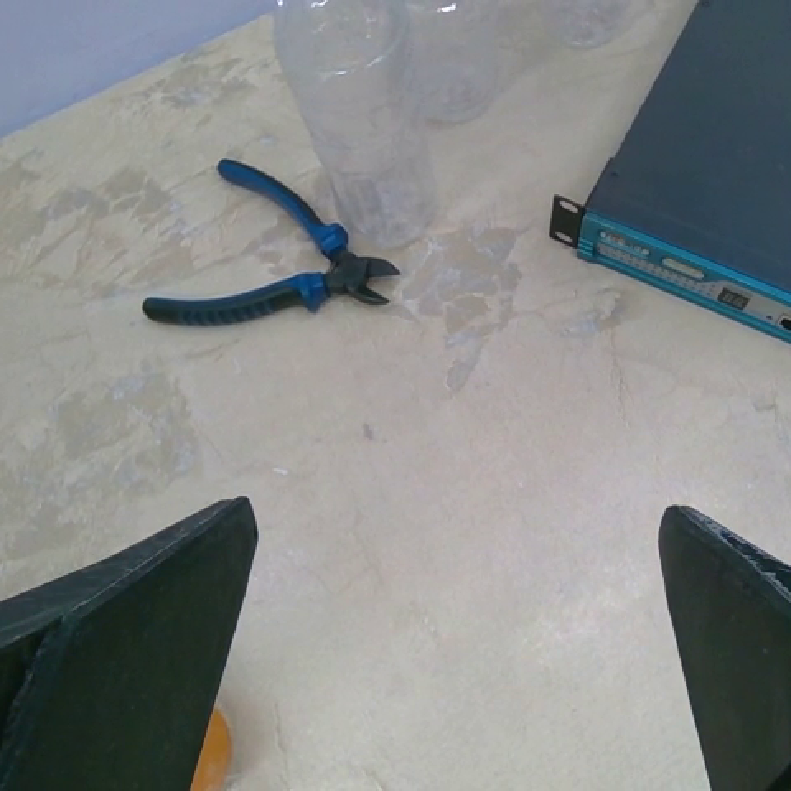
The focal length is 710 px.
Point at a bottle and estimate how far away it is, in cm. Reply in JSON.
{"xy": [343, 45], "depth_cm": 31.0}
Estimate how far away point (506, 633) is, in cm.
36.7
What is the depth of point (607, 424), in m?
0.407
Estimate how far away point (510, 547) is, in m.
0.383
